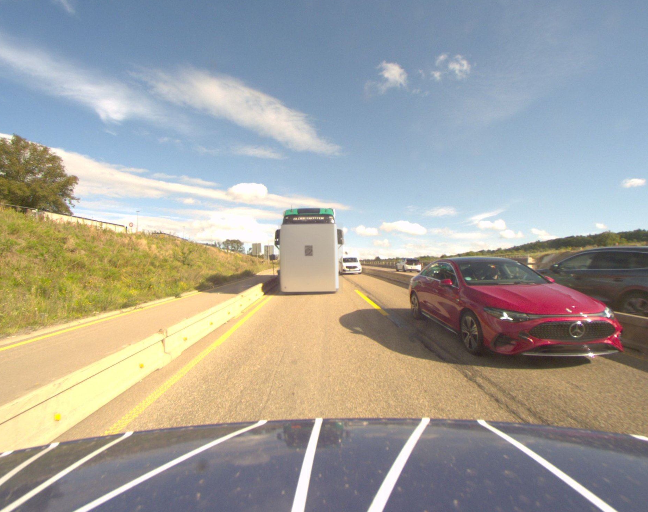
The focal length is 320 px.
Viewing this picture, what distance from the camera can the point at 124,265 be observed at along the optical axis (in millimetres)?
17603

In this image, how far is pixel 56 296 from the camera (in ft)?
29.7

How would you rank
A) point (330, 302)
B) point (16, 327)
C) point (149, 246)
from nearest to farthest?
point (16, 327) → point (330, 302) → point (149, 246)

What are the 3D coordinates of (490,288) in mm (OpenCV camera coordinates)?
(3131, 621, 5954)

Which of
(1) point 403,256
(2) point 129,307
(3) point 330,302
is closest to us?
(2) point 129,307

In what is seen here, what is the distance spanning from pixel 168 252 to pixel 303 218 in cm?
1738

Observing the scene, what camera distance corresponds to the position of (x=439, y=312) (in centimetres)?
603

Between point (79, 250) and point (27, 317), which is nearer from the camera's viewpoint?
point (27, 317)

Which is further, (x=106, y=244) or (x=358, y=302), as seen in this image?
(x=106, y=244)

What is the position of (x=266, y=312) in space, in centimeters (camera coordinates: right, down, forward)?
(-180, 176, 982)

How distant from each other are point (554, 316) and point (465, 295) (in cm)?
132

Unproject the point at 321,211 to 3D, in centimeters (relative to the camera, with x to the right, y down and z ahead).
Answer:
(-9, -193, 1391)

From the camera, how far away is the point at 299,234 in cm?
1484

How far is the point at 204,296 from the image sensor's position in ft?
48.0

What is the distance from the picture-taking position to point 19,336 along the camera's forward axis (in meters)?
6.87

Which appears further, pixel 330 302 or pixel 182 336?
pixel 330 302

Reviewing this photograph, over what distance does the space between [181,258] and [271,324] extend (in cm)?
2035

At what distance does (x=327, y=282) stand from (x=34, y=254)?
41.7ft

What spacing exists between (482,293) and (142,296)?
41.0 feet

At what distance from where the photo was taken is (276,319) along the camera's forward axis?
8.80 m

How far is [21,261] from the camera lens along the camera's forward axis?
12.3 meters

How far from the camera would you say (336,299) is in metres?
12.6

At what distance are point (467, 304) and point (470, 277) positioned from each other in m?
2.14
